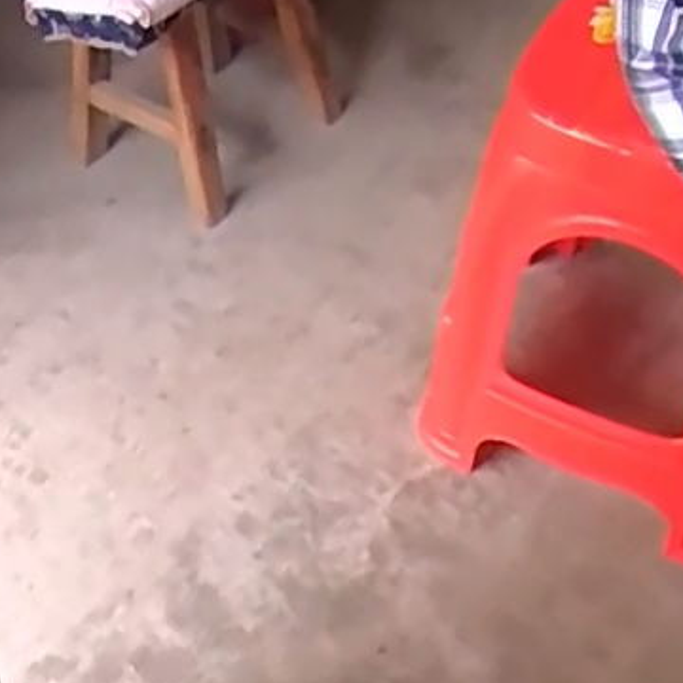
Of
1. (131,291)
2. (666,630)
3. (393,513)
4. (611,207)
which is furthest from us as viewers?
(131,291)

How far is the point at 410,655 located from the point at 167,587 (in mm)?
267

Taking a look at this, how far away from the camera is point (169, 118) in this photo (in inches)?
59.91

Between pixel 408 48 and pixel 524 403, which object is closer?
pixel 524 403

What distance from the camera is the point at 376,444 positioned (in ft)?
4.309

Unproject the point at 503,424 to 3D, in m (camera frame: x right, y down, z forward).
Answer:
(0.176, 0.089, 1.197)

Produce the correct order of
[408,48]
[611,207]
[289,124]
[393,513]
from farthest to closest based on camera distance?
1. [408,48]
2. [289,124]
3. [393,513]
4. [611,207]

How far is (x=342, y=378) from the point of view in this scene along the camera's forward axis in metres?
1.333

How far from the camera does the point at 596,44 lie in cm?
107.3

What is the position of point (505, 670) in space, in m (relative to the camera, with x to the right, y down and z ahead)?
(0.162, 0.324, 1.105)

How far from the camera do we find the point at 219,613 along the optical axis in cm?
116.8

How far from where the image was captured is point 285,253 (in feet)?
5.065

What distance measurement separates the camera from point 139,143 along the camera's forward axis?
166.6 cm

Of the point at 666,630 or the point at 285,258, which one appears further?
the point at 285,258

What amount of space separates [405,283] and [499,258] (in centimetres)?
35.3

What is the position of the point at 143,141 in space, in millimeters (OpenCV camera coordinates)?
(-303, -306, 1677)

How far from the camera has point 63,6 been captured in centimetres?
133.6

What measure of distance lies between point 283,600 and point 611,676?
1.126ft

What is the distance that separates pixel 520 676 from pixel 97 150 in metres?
1.017

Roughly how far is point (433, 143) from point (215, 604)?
932 millimetres

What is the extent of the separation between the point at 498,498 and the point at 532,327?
0.305 meters

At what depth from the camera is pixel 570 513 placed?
1.231 m
